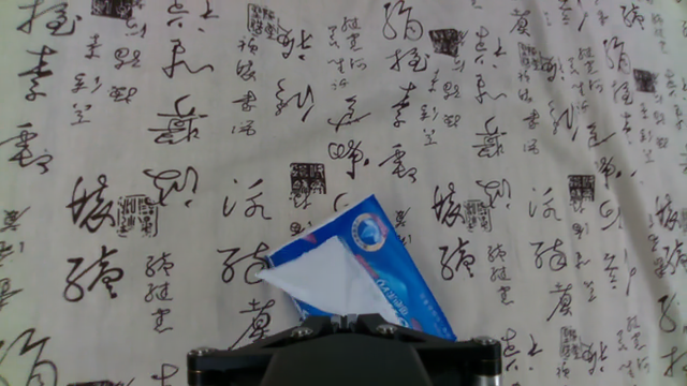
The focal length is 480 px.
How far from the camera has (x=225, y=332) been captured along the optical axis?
367 mm

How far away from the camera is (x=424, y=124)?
0.470 meters

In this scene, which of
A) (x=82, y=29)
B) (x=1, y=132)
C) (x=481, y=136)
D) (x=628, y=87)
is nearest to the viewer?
(x=1, y=132)

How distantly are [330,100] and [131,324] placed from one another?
243mm

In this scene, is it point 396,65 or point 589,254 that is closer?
point 396,65

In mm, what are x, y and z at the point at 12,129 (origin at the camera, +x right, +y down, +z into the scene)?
(-238, -50, 345)

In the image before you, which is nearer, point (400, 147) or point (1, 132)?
point (1, 132)

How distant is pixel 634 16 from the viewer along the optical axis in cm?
62.5

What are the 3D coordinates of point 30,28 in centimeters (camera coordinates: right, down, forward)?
(-23.8, -12.9, 36.3)

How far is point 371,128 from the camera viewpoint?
44.8 cm

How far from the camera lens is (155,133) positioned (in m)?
0.381

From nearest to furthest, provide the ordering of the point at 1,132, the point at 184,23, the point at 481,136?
the point at 1,132 → the point at 184,23 → the point at 481,136

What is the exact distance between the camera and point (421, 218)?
1.468 ft

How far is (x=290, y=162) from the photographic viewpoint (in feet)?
1.354

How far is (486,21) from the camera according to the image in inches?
20.57

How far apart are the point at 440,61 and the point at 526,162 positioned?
0.449 feet

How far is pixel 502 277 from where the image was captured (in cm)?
46.2

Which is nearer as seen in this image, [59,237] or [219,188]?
[59,237]

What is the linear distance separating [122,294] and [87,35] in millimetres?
201

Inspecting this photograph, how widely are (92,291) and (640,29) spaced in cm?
68.2

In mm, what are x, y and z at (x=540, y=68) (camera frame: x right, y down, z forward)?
(212, -145, 537)

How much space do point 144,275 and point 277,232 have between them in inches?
4.09

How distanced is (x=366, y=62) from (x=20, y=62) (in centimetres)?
28.0
